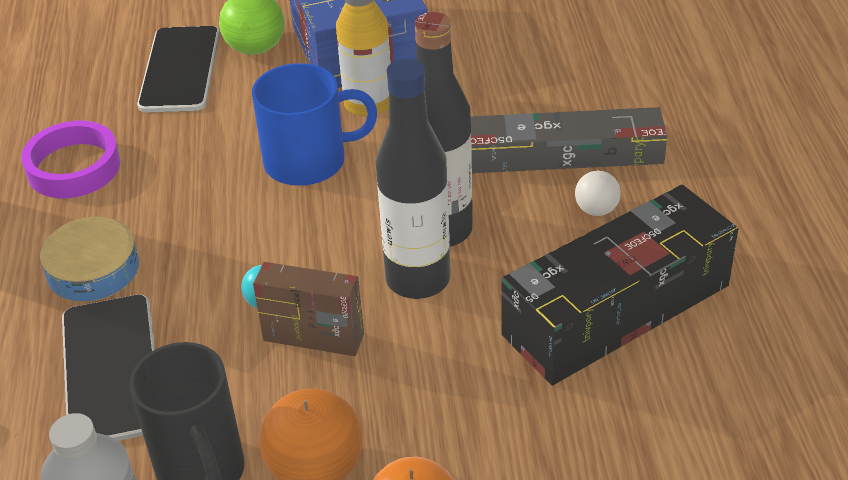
Has the phone at (106,361) got more than 260 centimetres of space between it and the camera? Return JSON.
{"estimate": false}
Answer this for the image: the mug at (308,133) closer to the camera than the box at (616,282)? Return JSON.
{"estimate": false}
Say the depth of the surface at (596,113). I need it in centimetres. Return JSON.
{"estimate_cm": 129.9}
Estimate the camera's range to the surface at (569,358). I need it in centimetres. Return JSON.
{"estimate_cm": 108.4}
please estimate depth for the surface at (457,232)
I need it in centimetres. Return JSON.
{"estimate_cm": 121.4}
